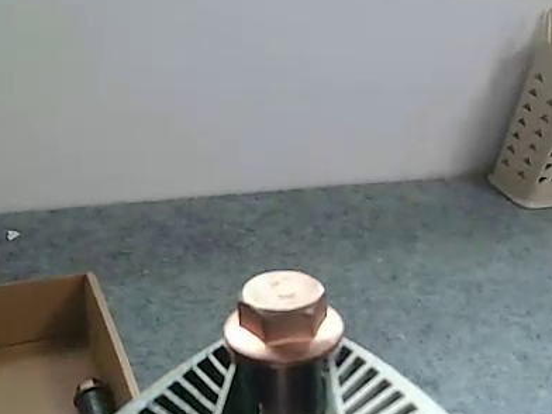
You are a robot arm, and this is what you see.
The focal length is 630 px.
Prompt: Please tell me whether pixel (351, 276) or pixel (176, 323) is farther from the camera.
Response: pixel (351, 276)

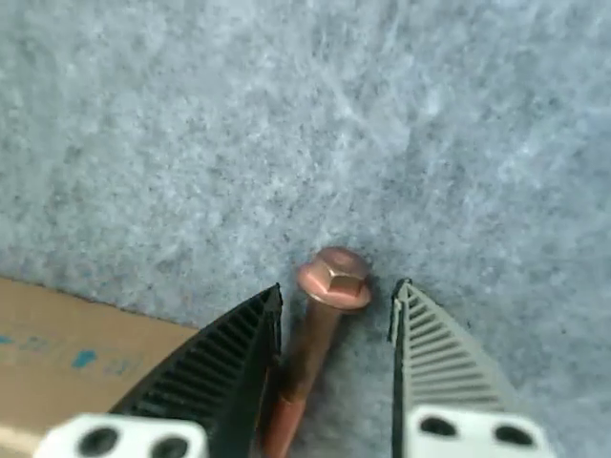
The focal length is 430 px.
Prompt: Please tell me whether pixel (527, 106) or pixel (517, 361) is farther from the camera.
Response: pixel (517, 361)

